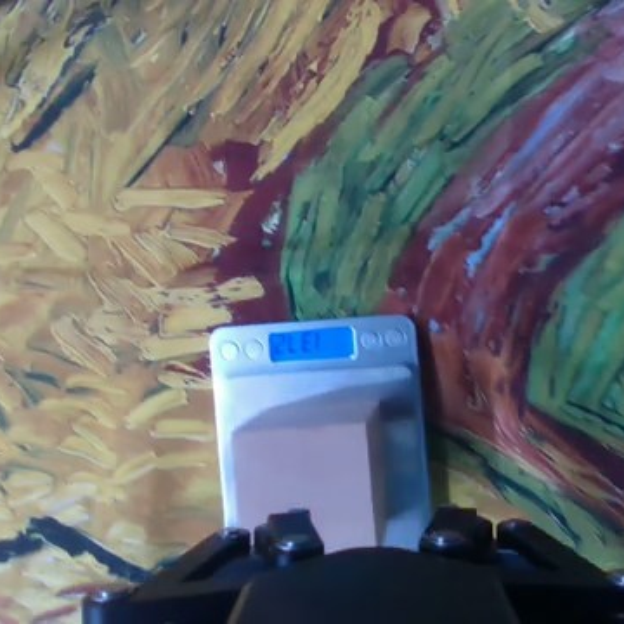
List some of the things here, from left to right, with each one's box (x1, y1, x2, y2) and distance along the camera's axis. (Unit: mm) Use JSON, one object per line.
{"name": "silver digital scale", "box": [210, 315, 432, 551], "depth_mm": 335}
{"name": "beige wooden block", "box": [232, 400, 387, 551], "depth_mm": 320}

